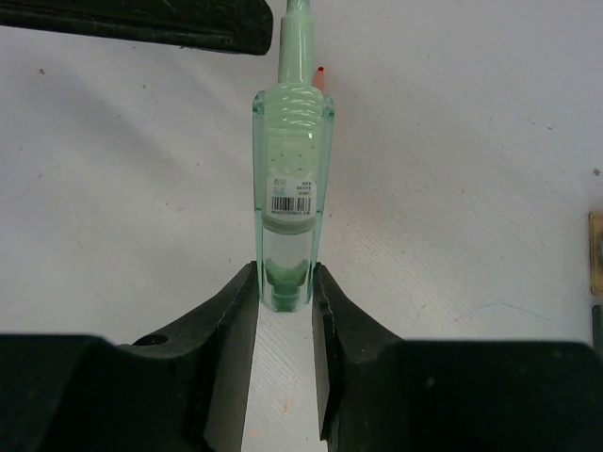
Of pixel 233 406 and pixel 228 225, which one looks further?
pixel 228 225

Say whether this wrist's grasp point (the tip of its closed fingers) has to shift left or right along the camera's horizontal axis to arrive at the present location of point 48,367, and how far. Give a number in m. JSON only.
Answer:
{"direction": "left", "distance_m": 0.016}

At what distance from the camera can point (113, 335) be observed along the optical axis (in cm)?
33.5

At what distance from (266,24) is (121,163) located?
0.29m

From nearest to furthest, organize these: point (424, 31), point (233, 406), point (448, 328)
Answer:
point (233, 406) → point (448, 328) → point (424, 31)

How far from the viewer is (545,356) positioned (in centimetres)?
3.4

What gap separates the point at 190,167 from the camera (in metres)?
0.34

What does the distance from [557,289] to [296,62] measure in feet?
1.05

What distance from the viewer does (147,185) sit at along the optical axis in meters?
0.34

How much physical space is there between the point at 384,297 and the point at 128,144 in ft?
0.91

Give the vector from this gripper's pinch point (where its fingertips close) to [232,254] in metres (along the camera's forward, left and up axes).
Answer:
(0.186, 0.057, -0.005)

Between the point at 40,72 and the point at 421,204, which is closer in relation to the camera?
the point at 421,204

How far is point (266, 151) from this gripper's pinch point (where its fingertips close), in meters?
0.05

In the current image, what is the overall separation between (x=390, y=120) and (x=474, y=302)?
0.18m

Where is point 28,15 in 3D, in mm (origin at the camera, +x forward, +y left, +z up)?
(83, 62, 49)

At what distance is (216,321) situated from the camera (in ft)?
0.29

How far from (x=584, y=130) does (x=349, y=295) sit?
0.846ft

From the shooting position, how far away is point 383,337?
0.08 m

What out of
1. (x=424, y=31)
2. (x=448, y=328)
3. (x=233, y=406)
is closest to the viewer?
(x=233, y=406)

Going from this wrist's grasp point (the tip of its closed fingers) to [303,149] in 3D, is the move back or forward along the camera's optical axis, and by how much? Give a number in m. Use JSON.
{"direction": "back", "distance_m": 0.028}

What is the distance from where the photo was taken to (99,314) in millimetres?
338

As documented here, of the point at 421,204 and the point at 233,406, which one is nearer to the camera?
the point at 233,406

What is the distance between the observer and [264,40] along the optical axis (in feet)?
0.35

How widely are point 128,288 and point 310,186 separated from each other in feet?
0.90

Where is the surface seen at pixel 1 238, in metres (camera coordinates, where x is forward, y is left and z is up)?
(0.348, 0.287, -0.007)

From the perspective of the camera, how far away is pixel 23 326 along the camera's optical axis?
340 millimetres

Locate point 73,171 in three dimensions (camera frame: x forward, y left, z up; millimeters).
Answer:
(350, 219, 57)
